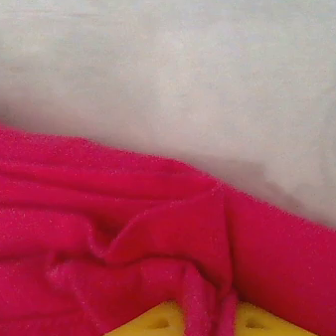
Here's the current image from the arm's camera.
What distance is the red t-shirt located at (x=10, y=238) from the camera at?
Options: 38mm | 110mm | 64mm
110mm
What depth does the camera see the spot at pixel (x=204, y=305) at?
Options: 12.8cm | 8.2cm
8.2cm
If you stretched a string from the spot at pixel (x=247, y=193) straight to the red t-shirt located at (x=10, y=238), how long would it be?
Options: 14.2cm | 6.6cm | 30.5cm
6.6cm
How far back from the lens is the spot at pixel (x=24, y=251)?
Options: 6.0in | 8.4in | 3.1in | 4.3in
4.3in
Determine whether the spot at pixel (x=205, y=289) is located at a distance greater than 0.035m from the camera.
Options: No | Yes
Yes
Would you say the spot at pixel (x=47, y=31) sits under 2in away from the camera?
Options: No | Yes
No
